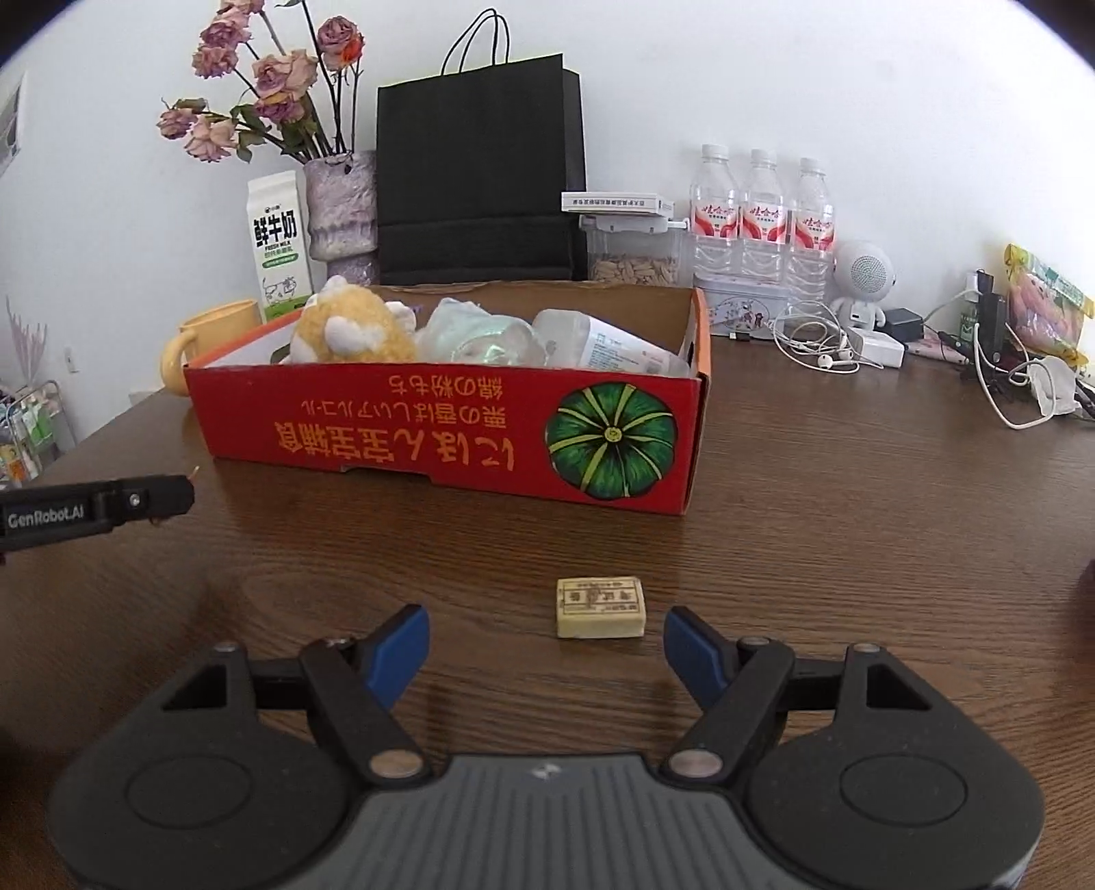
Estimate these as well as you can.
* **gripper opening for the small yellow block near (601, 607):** 0.032 meters
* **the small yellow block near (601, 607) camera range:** 0.175 meters
